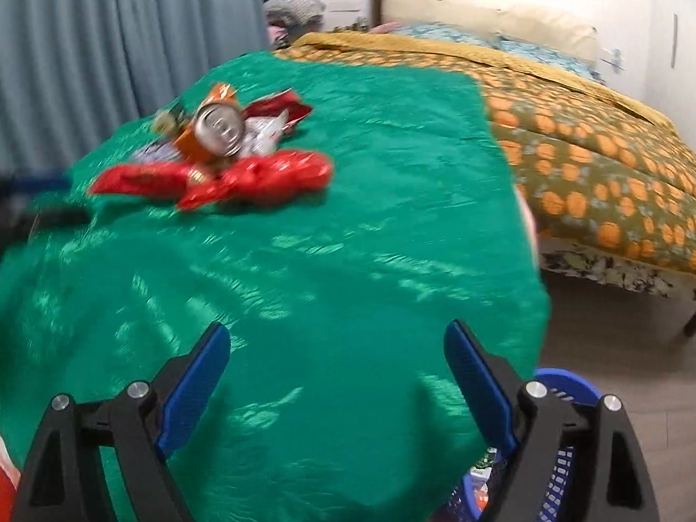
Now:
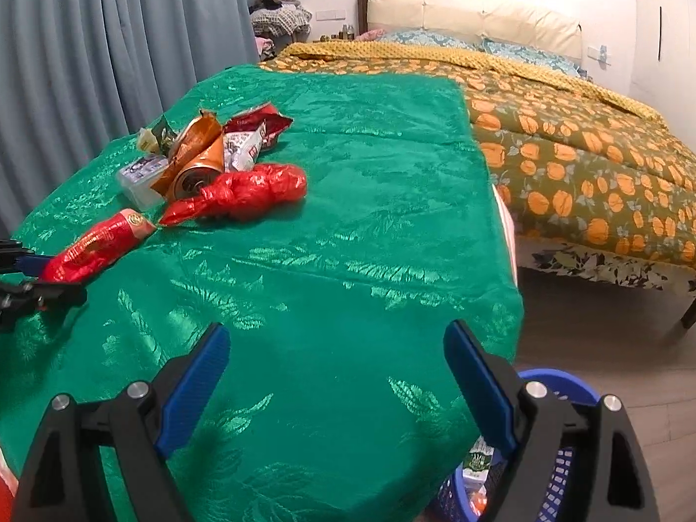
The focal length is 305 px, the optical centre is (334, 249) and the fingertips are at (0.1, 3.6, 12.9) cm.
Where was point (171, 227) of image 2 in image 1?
[190, 211]
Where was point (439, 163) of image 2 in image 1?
[460, 158]
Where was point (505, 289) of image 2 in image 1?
[531, 287]
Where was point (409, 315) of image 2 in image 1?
[437, 309]
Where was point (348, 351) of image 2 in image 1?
[377, 344]
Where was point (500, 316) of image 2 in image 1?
[527, 312]
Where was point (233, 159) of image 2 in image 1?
[254, 144]
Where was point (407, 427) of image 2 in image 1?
[429, 423]
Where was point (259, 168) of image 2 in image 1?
[282, 154]
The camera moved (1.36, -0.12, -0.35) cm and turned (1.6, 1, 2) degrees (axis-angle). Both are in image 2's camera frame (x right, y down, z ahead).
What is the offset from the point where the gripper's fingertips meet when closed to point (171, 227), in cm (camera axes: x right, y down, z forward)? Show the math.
Match in image 1: (190, 211)
Lens distortion: too large to triangulate
Estimated depth ≈ 23.9 cm
Right of the camera ≈ -14.3 cm
Down from the camera ≈ -1.9 cm
Offset = (right, down, depth) - fingertips = (-14.3, -1.9, 23.9) - (0.1, 3.6, 12.9) = (-14.4, -5.5, 11.0) cm
Between the fingers? no
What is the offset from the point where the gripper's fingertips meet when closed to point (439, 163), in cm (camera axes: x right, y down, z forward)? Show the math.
Match in image 1: (460, 158)
Lens distortion: too large to triangulate
Estimated depth ≈ 29.9 cm
Right of the camera ≈ 11.0 cm
Down from the camera ≈ -9.0 cm
Offset = (right, down, depth) - fingertips = (11.0, -9.0, 29.9) - (0.1, 3.6, 12.9) = (10.9, -12.6, 17.0) cm
Between the fingers? no
